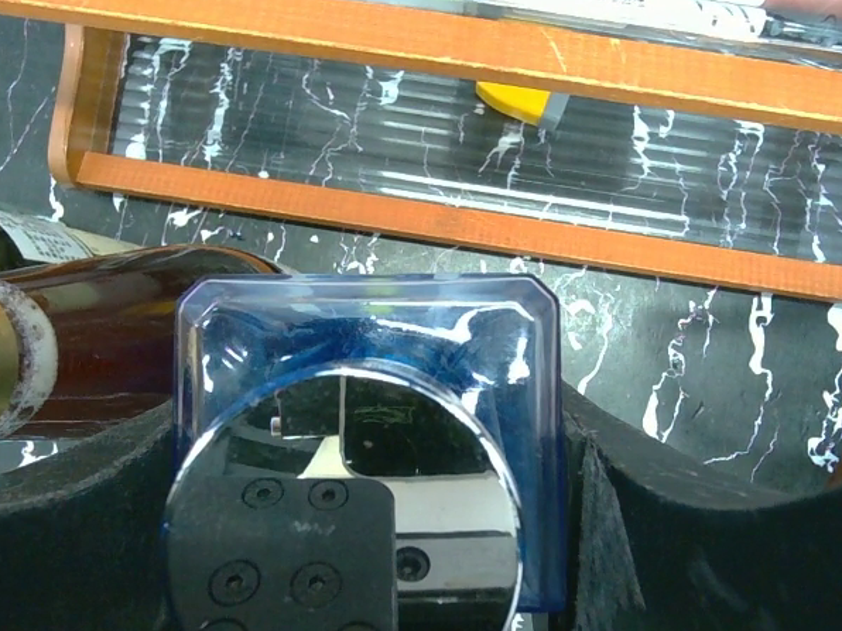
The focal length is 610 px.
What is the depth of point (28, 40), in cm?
37.4
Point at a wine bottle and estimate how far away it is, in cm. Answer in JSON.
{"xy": [23, 353], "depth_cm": 10.6}
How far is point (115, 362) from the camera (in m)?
0.132
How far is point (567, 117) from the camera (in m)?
0.365
